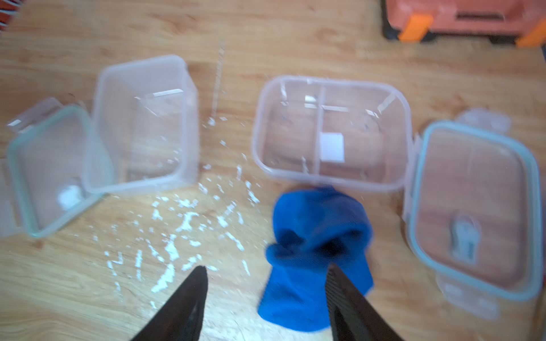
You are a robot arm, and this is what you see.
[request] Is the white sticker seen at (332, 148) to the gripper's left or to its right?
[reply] right
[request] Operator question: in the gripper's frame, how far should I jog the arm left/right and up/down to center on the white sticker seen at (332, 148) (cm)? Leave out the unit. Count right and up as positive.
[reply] [10.1, -2.3]
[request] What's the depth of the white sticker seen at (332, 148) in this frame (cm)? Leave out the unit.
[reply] 30.2
